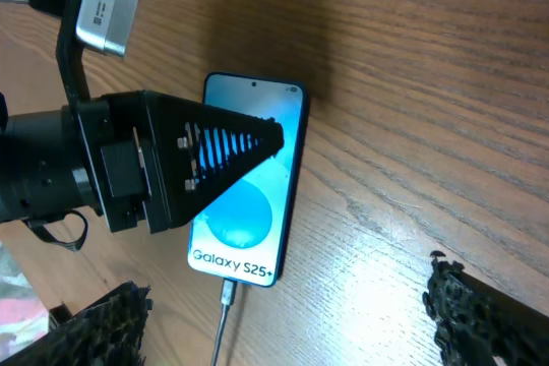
<question>How far are the fingers' ends from the phone seen at 241,227? Report lengths in m.</question>
<answer>0.164</answer>
